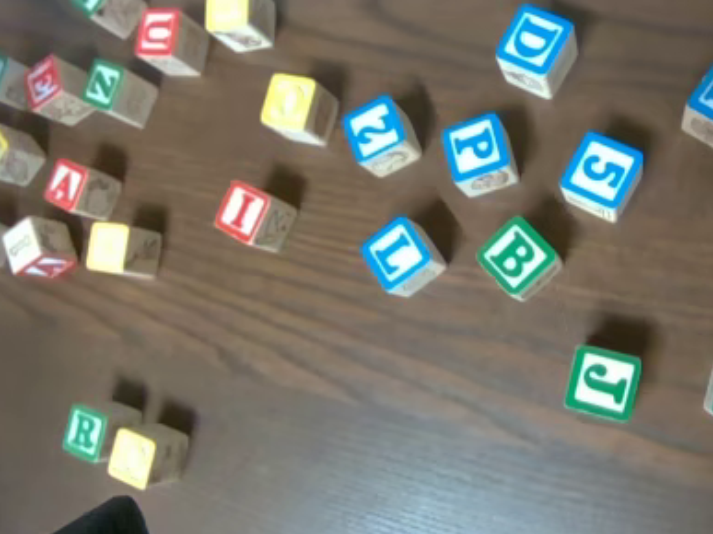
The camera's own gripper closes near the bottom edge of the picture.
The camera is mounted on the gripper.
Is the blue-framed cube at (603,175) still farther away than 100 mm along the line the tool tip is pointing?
Yes.
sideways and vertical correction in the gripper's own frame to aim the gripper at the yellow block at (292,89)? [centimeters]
Left: 8.1 cm; up: 4.5 cm.
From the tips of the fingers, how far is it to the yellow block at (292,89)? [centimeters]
30.3 cm.
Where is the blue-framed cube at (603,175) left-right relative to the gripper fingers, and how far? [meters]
Right: 0.080 m.
